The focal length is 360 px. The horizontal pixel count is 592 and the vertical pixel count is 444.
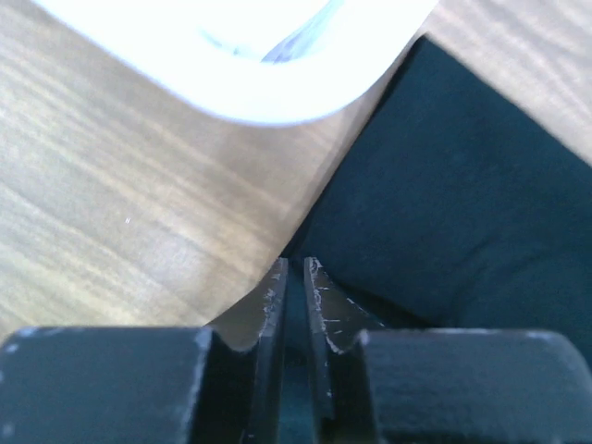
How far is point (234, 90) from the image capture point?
0.283 feet

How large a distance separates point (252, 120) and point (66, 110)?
0.139 m

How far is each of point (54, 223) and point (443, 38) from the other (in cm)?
22.8

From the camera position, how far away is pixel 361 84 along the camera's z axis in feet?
0.293

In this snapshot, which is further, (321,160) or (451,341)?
(321,160)

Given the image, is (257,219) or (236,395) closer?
(236,395)

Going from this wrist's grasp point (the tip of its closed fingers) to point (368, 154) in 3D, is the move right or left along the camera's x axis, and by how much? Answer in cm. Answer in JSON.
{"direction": "right", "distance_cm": 4.0}

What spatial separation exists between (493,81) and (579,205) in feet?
0.293

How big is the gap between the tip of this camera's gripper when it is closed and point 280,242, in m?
0.046

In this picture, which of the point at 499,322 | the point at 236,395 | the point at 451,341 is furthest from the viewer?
the point at 499,322

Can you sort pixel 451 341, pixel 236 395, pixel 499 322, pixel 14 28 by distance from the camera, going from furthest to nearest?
pixel 499 322, pixel 14 28, pixel 236 395, pixel 451 341

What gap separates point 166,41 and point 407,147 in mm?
144

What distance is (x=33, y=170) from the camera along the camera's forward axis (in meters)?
0.176

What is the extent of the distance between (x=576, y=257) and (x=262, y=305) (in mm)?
211

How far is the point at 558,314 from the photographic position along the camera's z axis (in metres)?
0.212

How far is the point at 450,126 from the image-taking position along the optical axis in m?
0.197

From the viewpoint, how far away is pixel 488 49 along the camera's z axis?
203mm

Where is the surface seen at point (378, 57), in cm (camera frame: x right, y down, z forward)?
(2.0, -4.0, 8.9)

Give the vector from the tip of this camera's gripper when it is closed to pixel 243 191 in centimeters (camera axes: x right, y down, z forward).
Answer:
(-2.6, -3.3, 4.1)

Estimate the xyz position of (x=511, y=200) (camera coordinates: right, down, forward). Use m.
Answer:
(0.123, -0.012, 0.204)

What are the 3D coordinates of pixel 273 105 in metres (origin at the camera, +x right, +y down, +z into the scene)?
(-0.006, -0.028, 0.088)

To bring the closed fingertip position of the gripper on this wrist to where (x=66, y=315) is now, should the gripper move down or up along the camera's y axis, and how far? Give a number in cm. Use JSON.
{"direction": "down", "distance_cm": 3.1}

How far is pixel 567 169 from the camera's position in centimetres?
20.8

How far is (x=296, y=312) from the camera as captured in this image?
19.4 cm

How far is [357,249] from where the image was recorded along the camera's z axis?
0.196m

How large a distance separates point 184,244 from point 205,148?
2.01 inches
